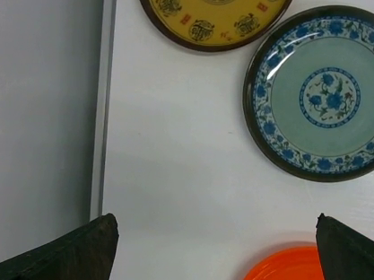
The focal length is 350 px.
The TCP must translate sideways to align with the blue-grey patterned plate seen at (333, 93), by 10.0 cm to the right.
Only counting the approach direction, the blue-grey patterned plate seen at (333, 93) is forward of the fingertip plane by 18.1 cm.
